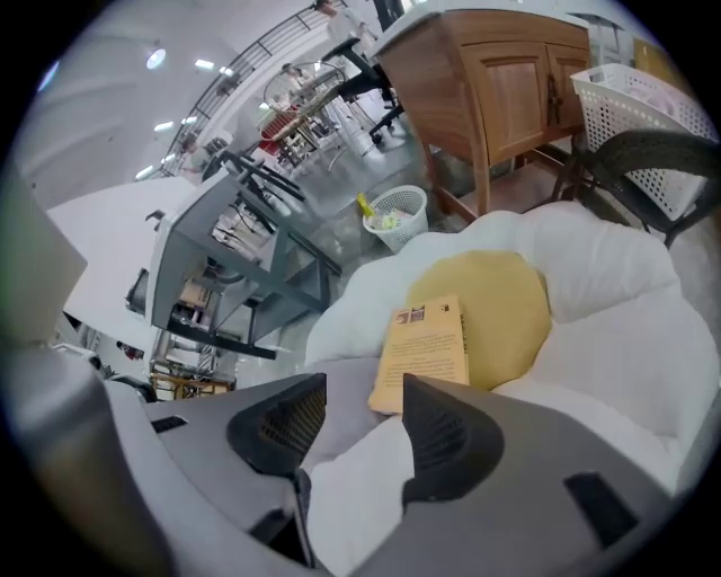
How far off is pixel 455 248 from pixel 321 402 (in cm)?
55.3

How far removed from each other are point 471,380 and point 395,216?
624mm

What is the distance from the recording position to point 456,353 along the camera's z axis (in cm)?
25.6

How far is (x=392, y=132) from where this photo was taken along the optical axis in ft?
3.283

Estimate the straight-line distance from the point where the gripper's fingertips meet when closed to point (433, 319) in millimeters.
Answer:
282

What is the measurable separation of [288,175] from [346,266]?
2227 mm

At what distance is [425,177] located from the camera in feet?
2.324

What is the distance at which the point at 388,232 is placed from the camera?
2.061ft

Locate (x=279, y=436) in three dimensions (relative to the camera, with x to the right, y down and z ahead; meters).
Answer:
(-0.036, 0.064, 0.057)

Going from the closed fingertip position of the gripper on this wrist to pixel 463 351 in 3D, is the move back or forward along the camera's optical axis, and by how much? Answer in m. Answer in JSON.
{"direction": "forward", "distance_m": 0.147}

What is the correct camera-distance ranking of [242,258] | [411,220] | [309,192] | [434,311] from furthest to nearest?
[309,192] → [411,220] → [242,258] → [434,311]

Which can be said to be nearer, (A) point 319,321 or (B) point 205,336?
(A) point 319,321

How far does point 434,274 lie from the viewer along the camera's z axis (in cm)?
46.6

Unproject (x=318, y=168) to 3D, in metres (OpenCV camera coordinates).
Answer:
(-0.458, -1.242, 1.513)

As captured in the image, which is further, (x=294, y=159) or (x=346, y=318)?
(x=294, y=159)

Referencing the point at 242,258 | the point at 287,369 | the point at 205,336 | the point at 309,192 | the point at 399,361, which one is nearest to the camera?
the point at 399,361

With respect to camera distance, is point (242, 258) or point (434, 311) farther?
point (242, 258)

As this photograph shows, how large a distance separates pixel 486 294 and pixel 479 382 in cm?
20.0

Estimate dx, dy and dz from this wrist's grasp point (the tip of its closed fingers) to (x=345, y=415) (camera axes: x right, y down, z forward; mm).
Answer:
(-25, 178, 166)

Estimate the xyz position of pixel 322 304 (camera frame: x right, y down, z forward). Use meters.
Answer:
(-0.174, 0.067, 0.730)

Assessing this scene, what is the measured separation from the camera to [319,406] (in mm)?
88

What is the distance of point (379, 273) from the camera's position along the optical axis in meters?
0.580

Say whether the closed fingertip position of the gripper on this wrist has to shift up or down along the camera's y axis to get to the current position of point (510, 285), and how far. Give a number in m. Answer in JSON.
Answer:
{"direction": "up", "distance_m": 0.062}

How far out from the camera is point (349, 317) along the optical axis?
1.657ft

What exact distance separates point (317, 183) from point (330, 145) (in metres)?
1.150

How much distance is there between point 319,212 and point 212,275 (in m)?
0.647

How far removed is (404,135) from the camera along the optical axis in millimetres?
864
